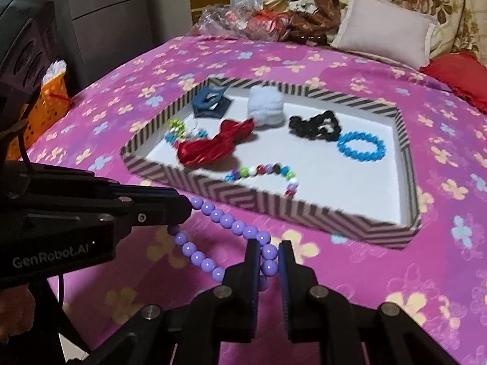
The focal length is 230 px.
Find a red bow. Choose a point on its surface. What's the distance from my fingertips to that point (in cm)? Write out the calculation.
Where the fingertips would meet: pixel (267, 250), depth ≈ 12.9 cm
Red bow: pixel (192, 152), depth ≈ 25.1 cm
Forward = object depth - fingertip depth = 25.1 - 12.9 = 12.2 cm
Right of the fingertips ≈ -8.3 cm
Down from the fingertips ≈ -7.5 cm
Distance = √(forward² + right² + down²) = √(12.2² + (-8.3)² + (-7.5)²) = 16.6 cm
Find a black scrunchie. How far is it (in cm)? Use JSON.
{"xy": [314, 128], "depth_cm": 29.2}
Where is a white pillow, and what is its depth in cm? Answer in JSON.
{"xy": [377, 29], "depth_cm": 68.7}
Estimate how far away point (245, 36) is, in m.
0.826
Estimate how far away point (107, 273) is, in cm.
17.4
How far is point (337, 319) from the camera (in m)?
0.062
